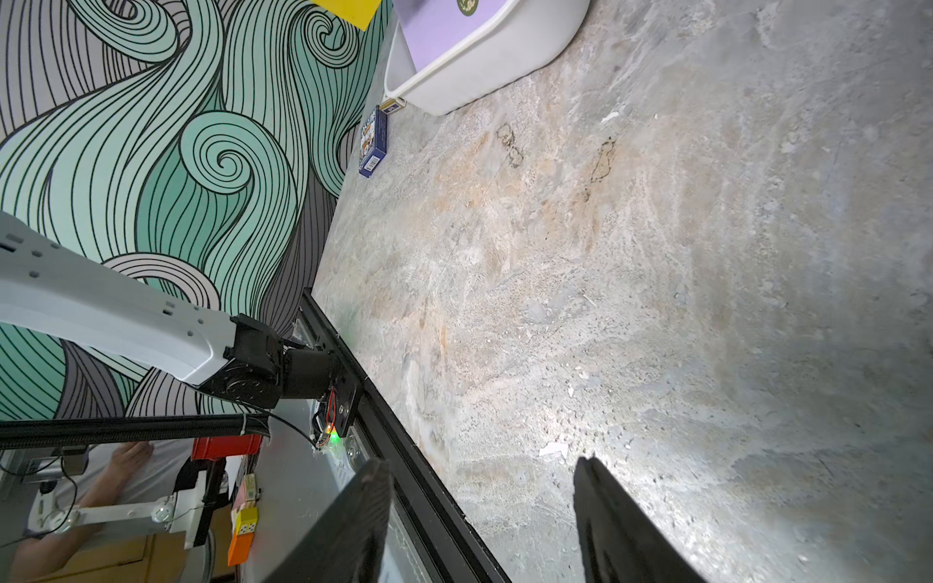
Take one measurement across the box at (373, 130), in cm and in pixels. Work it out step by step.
Actual size ≈ 9.7 cm
Edges: (372, 172), (375, 108)
Size in pixels = √((375 − 372)² + (172 − 108)²) = 64 px
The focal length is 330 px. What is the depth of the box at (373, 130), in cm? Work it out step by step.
Distance from the camera = focal length × actual size ÷ size in pixels = 330 × 9.7 ÷ 64 = 50.0 cm
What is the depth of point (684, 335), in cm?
15.9
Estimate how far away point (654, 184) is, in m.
0.18
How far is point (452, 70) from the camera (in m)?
0.28
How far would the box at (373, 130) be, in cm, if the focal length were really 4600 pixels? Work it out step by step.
Distance from the camera = focal length × actual size ÷ size in pixels = 4600 × 9.7 ÷ 64 = 697.2 cm
